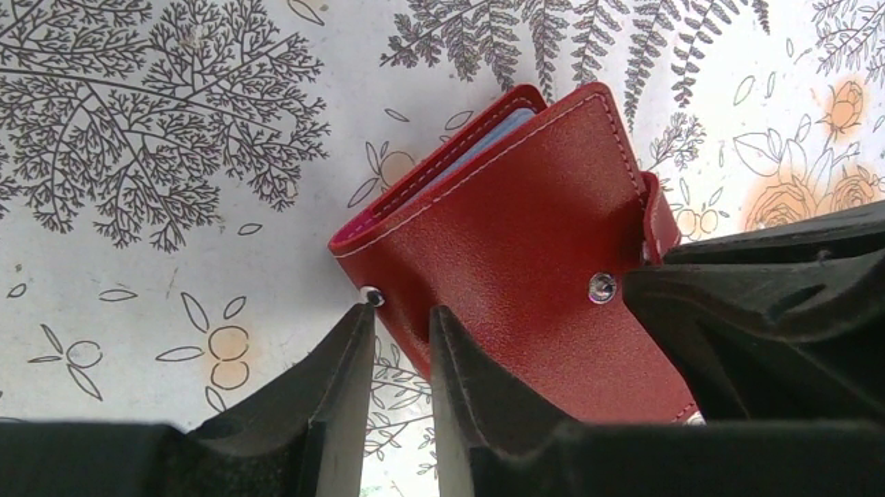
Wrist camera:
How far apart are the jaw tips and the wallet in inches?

1.3

